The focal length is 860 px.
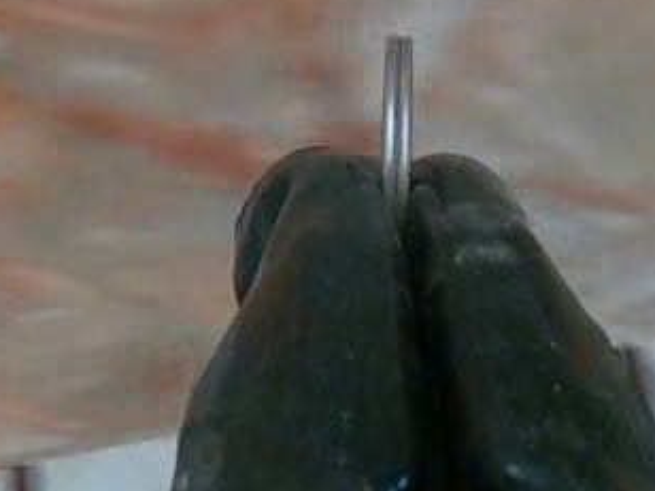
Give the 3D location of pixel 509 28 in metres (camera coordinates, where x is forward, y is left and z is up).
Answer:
(0.291, -0.063, 0.077)

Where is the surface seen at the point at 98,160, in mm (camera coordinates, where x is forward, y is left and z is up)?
(316, 87, 33)

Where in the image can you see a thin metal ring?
[398,111]

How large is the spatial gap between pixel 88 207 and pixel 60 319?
0.110 meters

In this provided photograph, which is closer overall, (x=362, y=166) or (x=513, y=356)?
(x=513, y=356)

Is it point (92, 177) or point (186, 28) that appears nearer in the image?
point (186, 28)

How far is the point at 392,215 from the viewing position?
81 mm

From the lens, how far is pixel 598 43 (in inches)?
12.19

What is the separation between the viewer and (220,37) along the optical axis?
0.266 metres

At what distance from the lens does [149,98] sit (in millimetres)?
289

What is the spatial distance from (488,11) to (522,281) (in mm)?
232

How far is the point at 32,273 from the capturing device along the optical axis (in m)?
0.388

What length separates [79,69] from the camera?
0.267 metres

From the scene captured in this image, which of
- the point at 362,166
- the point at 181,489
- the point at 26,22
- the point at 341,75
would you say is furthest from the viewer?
the point at 341,75

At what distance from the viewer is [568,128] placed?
0.361 m

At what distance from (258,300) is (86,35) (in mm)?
210

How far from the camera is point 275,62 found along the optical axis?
28.4 centimetres

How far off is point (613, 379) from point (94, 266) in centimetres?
35.3
